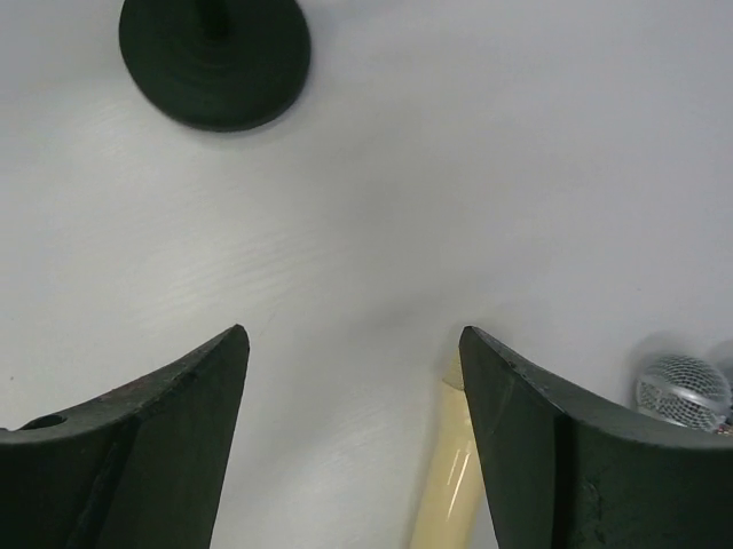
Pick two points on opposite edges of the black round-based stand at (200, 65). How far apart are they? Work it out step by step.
Real size ≈ 11.1 cm
Opposite edges: (127, 65), (308, 65)
Apparent size = 308 - 127 = 181 px
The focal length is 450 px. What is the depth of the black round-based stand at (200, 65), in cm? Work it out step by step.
Depth = focal length · real size / apparent size = 450 · 11.1 / 181 = 27.6 cm
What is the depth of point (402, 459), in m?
0.291
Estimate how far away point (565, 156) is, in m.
0.309
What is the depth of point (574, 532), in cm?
7.4
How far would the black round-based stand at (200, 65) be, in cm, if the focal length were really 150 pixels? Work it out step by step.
Depth = focal length · real size / apparent size = 150 · 11.1 / 181 = 9.2 cm
